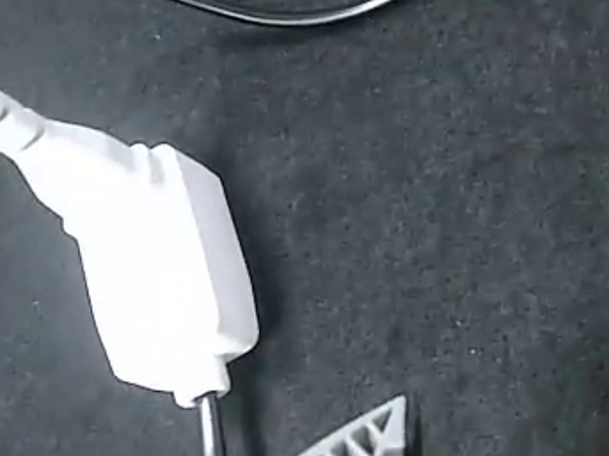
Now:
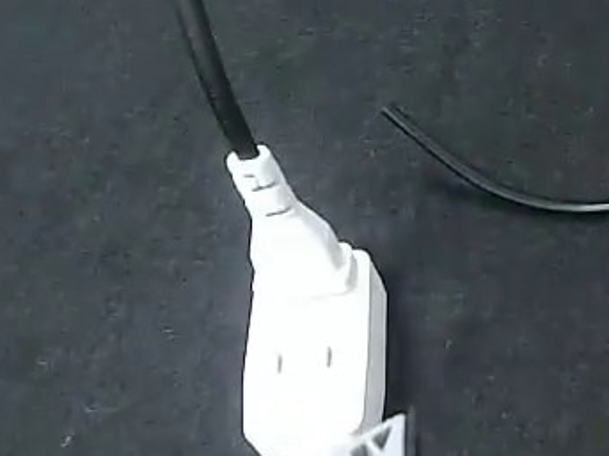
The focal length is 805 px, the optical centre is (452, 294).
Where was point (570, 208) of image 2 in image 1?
[369, 6]
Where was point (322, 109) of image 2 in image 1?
[93, 11]
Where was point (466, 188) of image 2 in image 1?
[260, 33]
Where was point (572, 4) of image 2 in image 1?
out of view
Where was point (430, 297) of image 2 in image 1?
[263, 163]
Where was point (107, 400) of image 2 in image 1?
[6, 391]
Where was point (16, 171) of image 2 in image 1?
out of view
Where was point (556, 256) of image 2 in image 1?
[371, 65]
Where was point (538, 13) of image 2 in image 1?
out of view
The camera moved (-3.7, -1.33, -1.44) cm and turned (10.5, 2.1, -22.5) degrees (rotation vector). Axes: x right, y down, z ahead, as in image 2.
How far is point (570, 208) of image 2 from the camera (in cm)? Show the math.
In image 1: (369, 6)
Lens distortion: small
With the camera's turn undone = (369, 6) rotated by (-10.5, -2.1, 22.5) degrees = (428, 145)
Disparity in x = 428 − 570 = -142 px
Pixels from centre = 428 − 452 = -24 px
Depth = (focal length × move right − pixels from centre × move ahead) ÷ disparity = (805 × (-3.7) − (-24) × (-1.44)) ÷ (-142) = (-2978.5 − 34.56) ÷ (-142) = -3013.06 ÷ (-142) = 21.2 cm
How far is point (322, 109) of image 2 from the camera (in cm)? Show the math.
In image 1: (93, 11)
Lens distortion: small
With the camera's turn undone = (93, 11) rotated by (-10.5, -2.1, 22.5) degrees = (183, 48)
Disparity in x = 183 − 322 = -139 px
Pixels from centre = 183 − 452 = -269 px
Depth = (focal length × move right − pixels from centre × move ahead) ÷ disparity = (805 × (-3.7) − (-269) × (-1.44)) ÷ (-139) = (-2978.5 − 387.36) ÷ (-139) = -3365.86 ÷ (-139) = 24.2 cm
